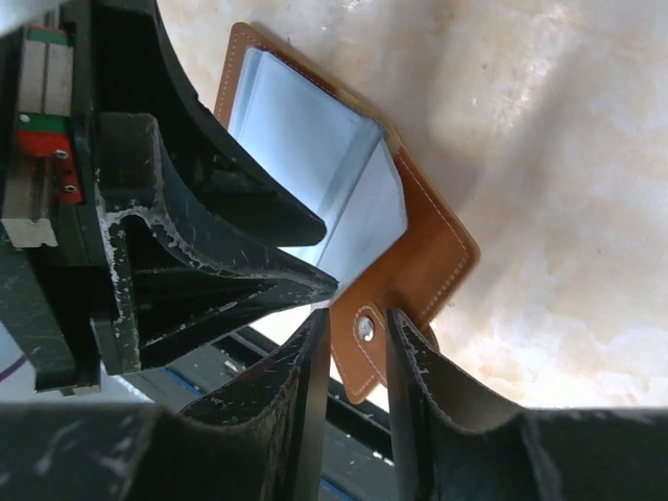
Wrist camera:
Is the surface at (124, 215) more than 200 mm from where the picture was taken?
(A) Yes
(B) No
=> (B) No
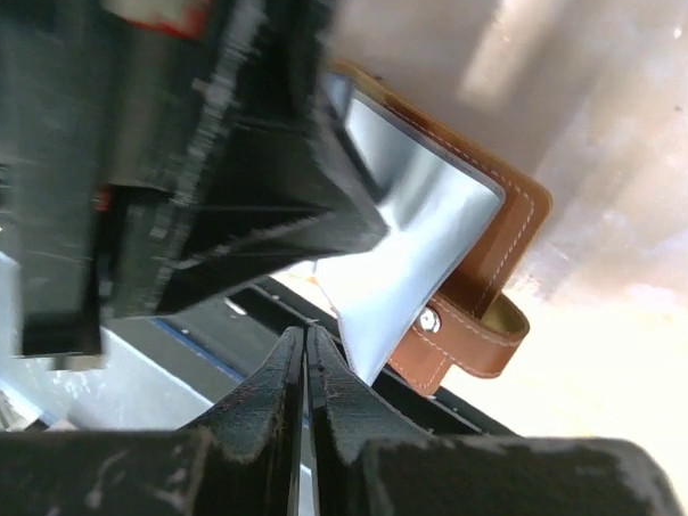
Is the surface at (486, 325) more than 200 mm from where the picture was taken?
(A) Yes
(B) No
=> (B) No
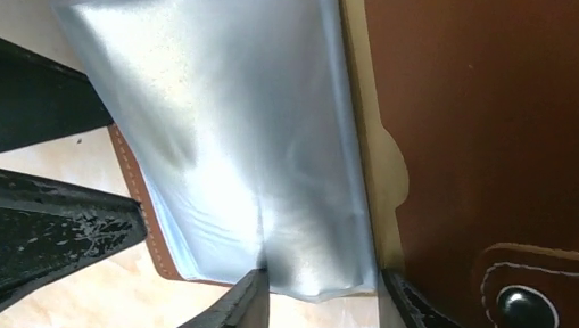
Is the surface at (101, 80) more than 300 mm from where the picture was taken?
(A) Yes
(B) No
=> (B) No
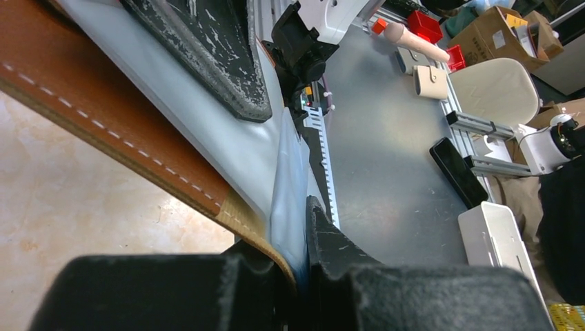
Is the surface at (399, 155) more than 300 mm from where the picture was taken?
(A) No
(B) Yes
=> (B) Yes
